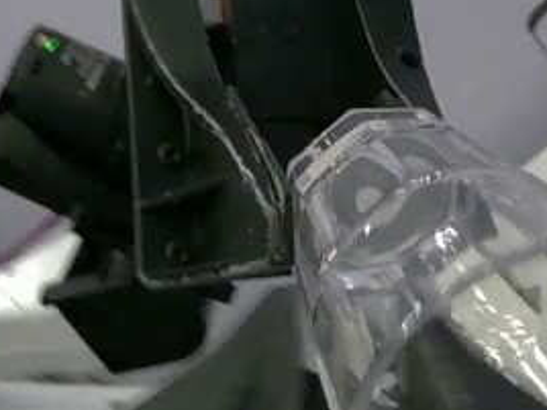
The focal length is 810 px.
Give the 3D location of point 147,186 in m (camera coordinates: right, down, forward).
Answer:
(-0.034, -0.005, 0.222)

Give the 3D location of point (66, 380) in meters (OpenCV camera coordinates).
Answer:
(-0.122, 0.104, 0.493)

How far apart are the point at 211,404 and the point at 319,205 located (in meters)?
0.076

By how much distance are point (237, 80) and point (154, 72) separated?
1.18 inches

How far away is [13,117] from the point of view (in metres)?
0.322

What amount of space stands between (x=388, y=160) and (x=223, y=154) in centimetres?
5.9

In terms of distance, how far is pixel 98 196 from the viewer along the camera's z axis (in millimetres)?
336

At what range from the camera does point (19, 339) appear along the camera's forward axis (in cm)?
40.2

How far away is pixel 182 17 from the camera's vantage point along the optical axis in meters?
0.235

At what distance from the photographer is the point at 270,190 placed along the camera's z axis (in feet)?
0.597

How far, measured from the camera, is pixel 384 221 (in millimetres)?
141

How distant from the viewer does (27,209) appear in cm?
71.8

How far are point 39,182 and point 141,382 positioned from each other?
18.5 cm

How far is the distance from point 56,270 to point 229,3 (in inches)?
7.37

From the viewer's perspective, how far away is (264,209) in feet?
0.588

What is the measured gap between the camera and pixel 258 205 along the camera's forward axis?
182mm

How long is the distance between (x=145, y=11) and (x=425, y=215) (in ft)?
0.424

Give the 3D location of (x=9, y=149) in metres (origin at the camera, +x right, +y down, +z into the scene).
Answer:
(-0.103, -0.022, 0.325)
